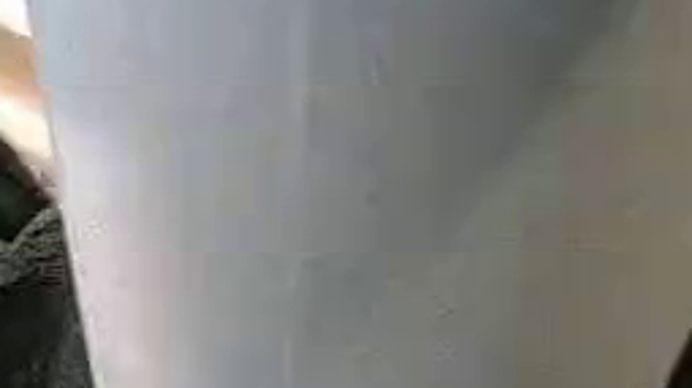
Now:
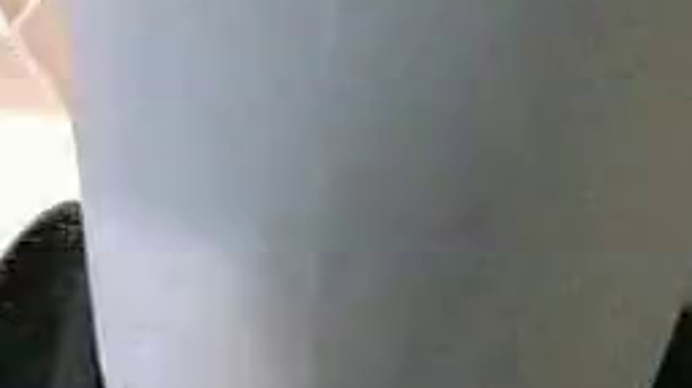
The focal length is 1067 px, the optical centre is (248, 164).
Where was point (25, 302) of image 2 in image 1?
on the gripper
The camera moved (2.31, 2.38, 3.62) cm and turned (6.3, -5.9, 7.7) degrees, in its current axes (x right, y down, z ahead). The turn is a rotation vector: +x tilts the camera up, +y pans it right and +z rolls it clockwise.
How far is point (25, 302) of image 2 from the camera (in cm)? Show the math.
Match in image 1: it moves with the camera, so can't triangulate
Depth: about 7.9 cm
